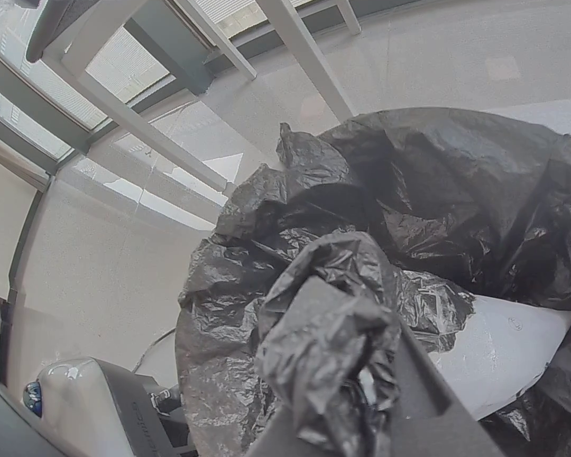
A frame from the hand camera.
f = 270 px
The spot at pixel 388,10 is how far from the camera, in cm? 50.5 centimeters
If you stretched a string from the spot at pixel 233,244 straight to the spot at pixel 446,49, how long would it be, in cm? 51.9 centimeters
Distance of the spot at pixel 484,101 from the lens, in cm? 30.9 centimeters
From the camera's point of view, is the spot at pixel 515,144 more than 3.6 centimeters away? yes
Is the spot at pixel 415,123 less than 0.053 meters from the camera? no
